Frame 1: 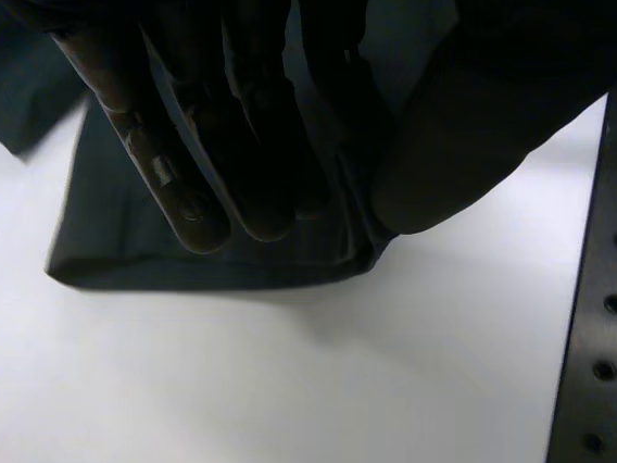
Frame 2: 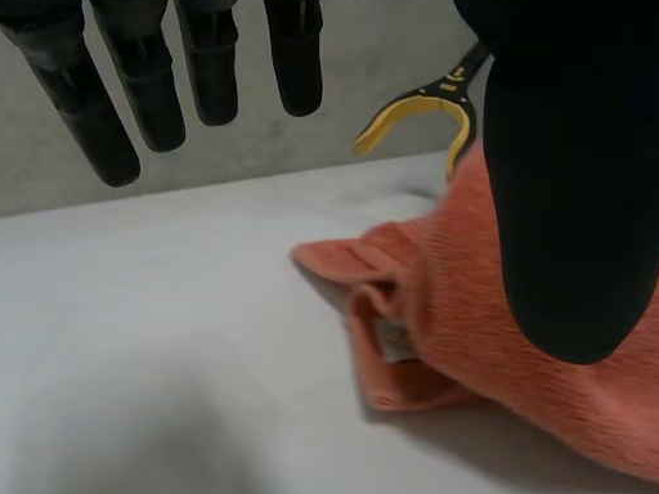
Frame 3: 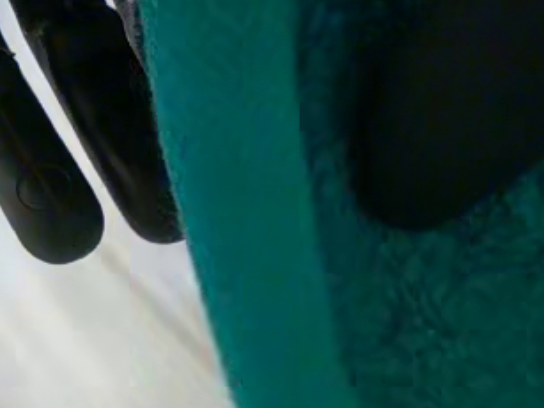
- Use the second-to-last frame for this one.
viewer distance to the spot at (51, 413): 29.8 centimeters
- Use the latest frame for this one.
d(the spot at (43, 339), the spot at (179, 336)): 12.3 centimeters
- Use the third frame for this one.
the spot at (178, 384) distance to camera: 57.8 centimeters
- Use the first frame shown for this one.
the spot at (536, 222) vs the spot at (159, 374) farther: the spot at (159, 374)
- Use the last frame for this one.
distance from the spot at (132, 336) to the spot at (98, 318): 3.8 centimeters
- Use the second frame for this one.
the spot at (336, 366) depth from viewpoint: 33.9 centimeters
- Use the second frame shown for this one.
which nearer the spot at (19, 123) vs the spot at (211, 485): the spot at (211, 485)
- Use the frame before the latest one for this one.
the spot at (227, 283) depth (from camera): 44.6 centimeters
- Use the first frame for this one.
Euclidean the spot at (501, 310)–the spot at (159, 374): 21.5 centimeters
